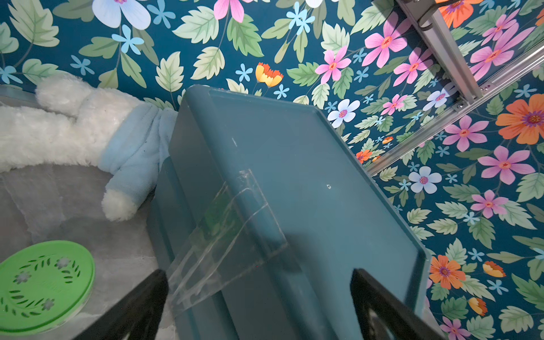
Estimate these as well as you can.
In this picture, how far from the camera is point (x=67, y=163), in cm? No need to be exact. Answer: ~24 centimeters
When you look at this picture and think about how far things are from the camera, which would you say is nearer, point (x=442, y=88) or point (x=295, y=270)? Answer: point (x=295, y=270)
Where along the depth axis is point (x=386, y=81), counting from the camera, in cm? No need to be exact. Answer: ~47 centimeters
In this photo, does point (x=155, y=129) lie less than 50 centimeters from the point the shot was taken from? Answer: yes
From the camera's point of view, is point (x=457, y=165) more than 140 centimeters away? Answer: no
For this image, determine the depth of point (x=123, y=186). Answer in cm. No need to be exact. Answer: ~23 centimeters
